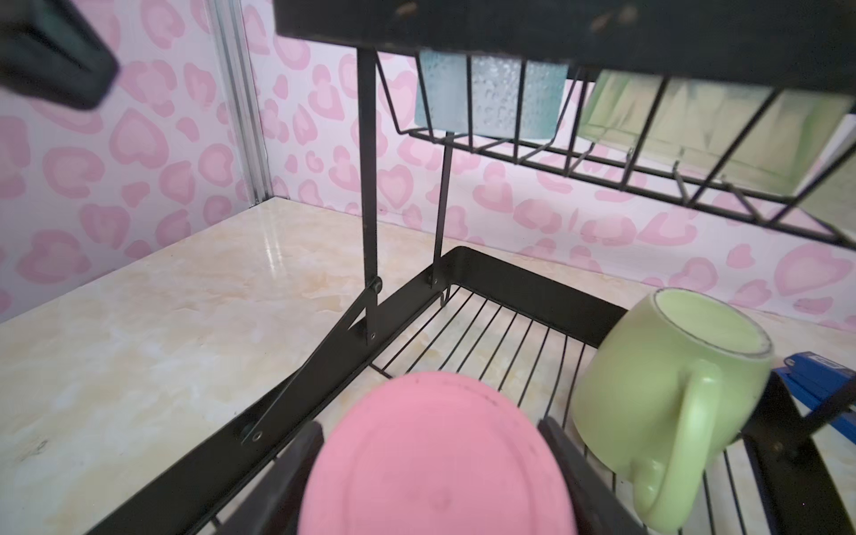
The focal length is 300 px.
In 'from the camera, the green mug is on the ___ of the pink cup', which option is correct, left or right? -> right
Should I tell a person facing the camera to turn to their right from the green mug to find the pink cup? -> yes
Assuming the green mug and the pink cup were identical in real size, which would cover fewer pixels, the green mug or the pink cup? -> the green mug
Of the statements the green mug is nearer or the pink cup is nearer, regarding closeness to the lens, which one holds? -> the pink cup is nearer
